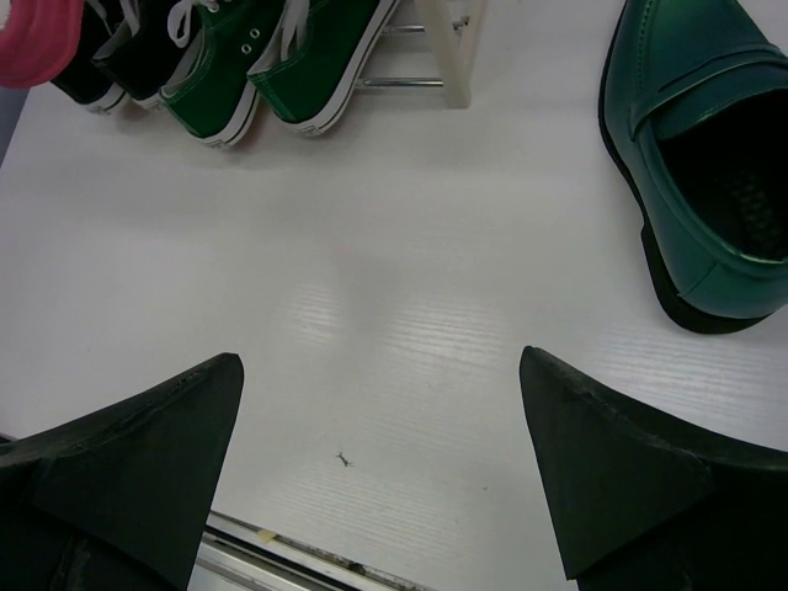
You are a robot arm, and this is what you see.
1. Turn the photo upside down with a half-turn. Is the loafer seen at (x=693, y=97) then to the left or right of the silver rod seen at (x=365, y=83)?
left
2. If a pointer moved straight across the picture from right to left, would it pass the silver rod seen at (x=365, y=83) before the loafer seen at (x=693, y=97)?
no
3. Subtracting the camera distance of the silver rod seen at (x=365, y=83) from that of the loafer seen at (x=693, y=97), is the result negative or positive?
negative
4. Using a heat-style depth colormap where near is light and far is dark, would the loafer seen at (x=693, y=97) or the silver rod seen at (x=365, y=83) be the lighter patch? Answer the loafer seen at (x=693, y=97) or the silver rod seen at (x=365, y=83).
the loafer
